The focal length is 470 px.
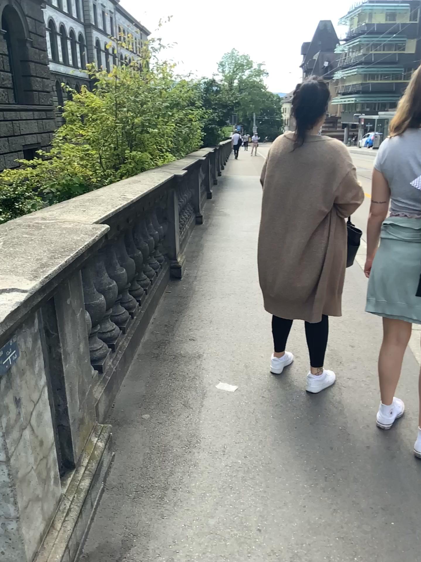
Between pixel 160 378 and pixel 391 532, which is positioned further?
pixel 160 378

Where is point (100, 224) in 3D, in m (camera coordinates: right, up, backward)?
(-0.44, 0.23, -1.88)

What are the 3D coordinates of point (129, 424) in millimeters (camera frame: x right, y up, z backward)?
(-409, -725, -2374)

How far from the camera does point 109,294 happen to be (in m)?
2.89

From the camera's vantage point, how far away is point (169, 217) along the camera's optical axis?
485 centimetres

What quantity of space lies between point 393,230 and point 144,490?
1517mm

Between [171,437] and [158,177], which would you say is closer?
[171,437]

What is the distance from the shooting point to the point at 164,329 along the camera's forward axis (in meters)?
3.51

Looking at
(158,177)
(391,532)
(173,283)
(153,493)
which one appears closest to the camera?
(391,532)

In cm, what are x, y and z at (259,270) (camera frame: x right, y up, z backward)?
(27, 6, -259)

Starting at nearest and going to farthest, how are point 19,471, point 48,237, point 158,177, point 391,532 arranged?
point 19,471 → point 48,237 → point 391,532 → point 158,177

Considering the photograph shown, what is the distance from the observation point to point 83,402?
199cm

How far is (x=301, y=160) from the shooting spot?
7.69 ft

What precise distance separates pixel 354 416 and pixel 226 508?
37.3 inches

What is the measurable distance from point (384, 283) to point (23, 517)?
1.64m

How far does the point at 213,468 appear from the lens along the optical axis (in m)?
2.07

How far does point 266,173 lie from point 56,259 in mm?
1466

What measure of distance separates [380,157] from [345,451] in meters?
1.34

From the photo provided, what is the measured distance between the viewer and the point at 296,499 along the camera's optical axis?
1.91 metres

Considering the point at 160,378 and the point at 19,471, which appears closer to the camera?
the point at 19,471

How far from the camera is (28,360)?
140 cm

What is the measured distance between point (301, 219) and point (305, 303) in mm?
484

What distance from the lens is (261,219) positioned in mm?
2531
